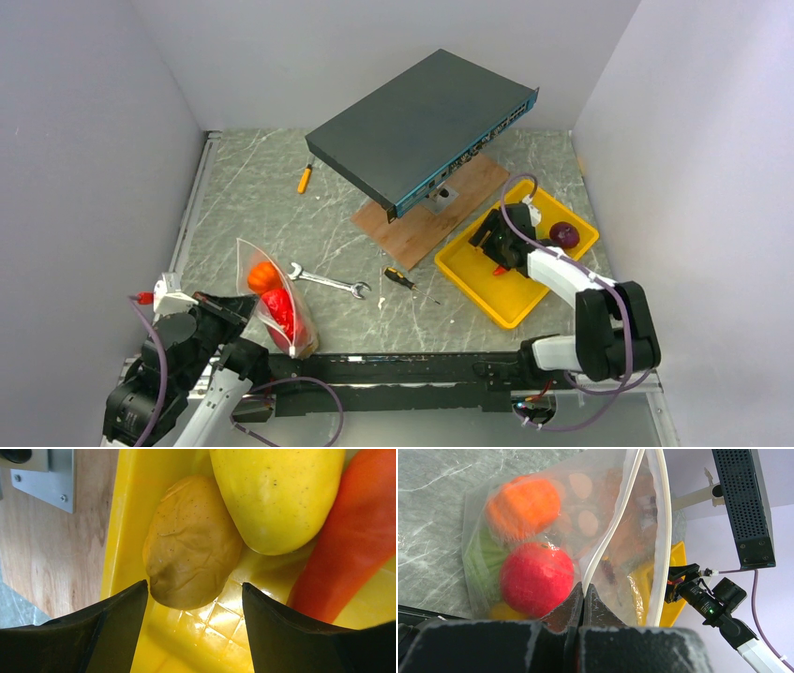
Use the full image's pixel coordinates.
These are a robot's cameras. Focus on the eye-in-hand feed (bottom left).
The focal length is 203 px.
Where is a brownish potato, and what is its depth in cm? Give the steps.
Pixel: (191, 558)
Edges: (149, 528), (238, 559)
Span in pixels = √((238 − 149)² + (559 − 528)²) = 94 px
True span ≈ 5.9 cm
Distance = focal length × true span / span in pixels = 203 × 5.9 / 94 = 12.7 cm
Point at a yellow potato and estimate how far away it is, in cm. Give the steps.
Pixel: (277, 491)
Edges: (224, 501), (333, 501)
Span in pixels = 333 − 224 = 109 px
True span ≈ 4.9 cm
Distance = focal length × true span / span in pixels = 203 × 4.9 / 109 = 9.1 cm
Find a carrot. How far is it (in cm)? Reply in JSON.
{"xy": [357, 535], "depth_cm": 9.3}
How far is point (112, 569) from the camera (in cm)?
13.4
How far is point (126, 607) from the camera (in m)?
0.108
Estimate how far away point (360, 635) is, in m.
0.041
